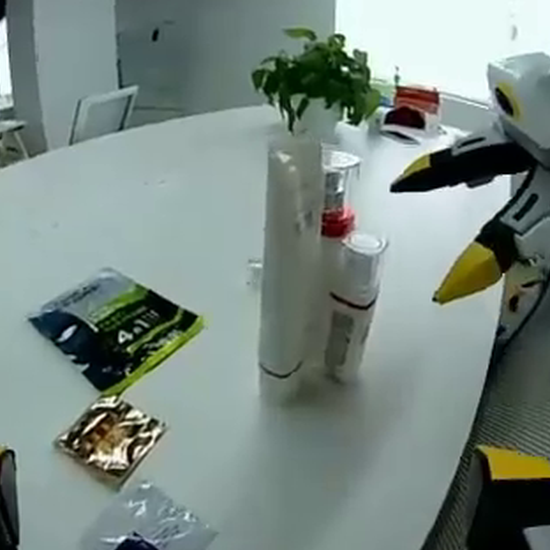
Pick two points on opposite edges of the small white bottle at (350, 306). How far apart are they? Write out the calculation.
True span ≈ 3.0 cm
Edge pixels: (330, 302), (373, 312)
Span in pixels = √((373 - 330)² + (312 - 302)²) = 44 px
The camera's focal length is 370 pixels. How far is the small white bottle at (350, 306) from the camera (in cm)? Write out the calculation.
Distance = focal length × true span / span in pixels = 370 × 3.0 / 44 = 25.2 cm
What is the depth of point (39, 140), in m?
2.41
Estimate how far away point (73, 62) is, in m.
2.26
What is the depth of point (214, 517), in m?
0.20
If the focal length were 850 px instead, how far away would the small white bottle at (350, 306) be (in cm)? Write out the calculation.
Distance = focal length × true span / span in pixels = 850 × 3.0 / 44 = 58.0 cm
